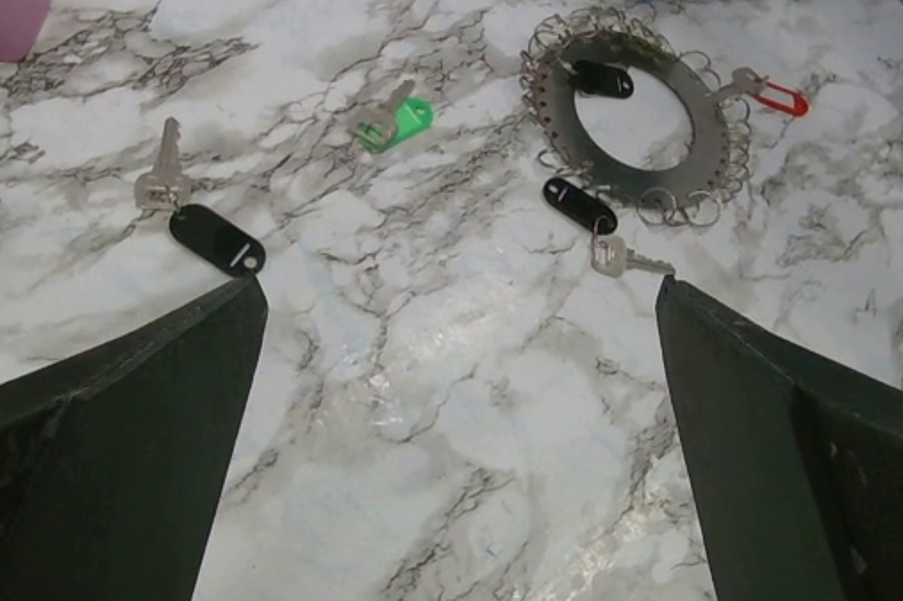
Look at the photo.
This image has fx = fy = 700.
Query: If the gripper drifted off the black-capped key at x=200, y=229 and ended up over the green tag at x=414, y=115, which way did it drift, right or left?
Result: right
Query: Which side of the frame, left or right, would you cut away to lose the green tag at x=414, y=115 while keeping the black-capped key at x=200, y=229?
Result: right
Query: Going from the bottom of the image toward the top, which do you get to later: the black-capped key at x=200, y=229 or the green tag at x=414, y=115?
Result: the green tag
